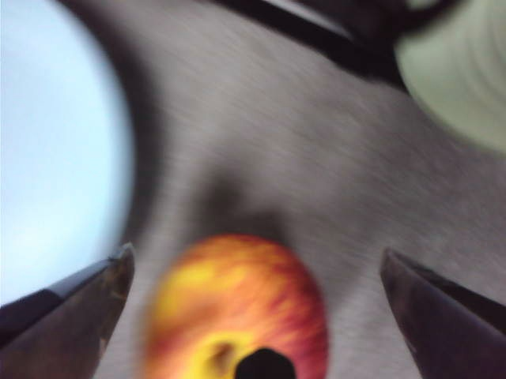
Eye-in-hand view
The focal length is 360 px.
How far is the apple from the end of the gripper fingers, in inches? Roughly is fine.
=> The apple sits 1 inch from the gripper's fingertips.
